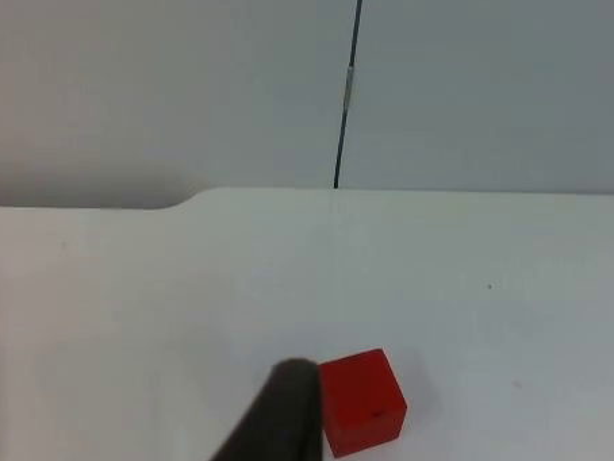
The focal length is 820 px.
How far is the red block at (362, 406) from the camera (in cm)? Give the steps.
True size ≈ 6.5 cm
Edge pixels: (347, 357), (374, 445)
Size in the image = √((374 − 347)² + (445 − 357)²) = 92 px
Distance from the camera = focal length × true size ÷ size in the image = 820 × 6.5 ÷ 92 = 57.9 cm
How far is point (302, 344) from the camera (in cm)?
64.6
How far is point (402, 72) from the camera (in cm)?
66.5
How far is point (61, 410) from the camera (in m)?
0.587
